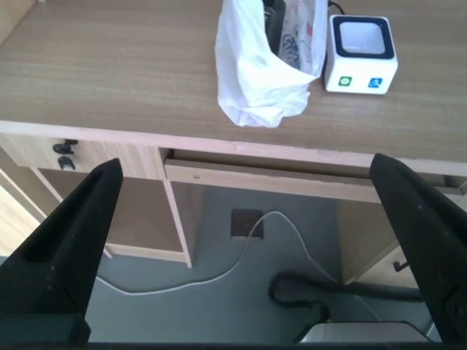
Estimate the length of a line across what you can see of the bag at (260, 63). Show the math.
True size ≈ 15.1 cm
Edges: (216, 63), (322, 63)
Size in pixels = 322 - 216 = 106 px
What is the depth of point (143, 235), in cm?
100.3
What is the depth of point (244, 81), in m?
0.392
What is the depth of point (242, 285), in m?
1.026
